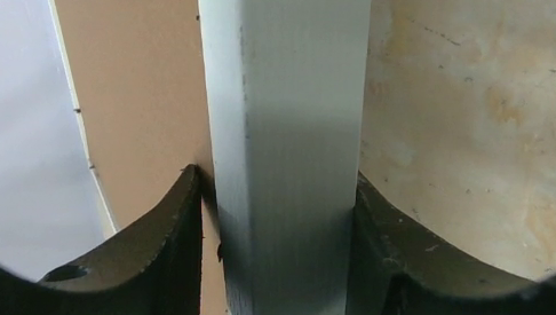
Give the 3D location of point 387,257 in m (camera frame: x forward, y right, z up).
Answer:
(0.087, 0.019, -0.017)

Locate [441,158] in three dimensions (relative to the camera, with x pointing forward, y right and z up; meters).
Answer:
(0.205, 0.068, 0.000)

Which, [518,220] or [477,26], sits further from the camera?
[518,220]

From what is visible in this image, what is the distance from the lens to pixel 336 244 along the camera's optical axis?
93mm

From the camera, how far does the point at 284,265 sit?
112mm

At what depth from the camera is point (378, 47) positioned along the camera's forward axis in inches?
8.10

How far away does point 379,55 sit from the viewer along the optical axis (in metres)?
0.208

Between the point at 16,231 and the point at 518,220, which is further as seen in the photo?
the point at 16,231

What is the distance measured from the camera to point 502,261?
20.2 cm

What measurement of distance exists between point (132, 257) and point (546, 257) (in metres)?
0.163

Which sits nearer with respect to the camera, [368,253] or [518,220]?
[368,253]

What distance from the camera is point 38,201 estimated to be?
671 millimetres

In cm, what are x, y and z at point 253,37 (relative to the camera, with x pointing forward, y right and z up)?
(8.3, -0.4, 2.1)

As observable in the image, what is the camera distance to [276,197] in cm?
10.2

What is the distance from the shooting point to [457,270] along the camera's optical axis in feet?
0.261

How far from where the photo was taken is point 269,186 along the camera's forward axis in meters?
0.100

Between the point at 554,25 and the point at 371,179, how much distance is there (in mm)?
114

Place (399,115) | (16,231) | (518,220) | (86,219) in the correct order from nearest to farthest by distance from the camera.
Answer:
(518,220) → (399,115) → (16,231) → (86,219)

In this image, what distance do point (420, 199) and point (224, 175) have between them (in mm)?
139

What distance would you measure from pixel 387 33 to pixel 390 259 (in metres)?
0.135

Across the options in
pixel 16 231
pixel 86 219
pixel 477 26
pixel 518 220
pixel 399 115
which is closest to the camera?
pixel 477 26

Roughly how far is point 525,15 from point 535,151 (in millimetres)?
48

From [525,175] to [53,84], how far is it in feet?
1.850
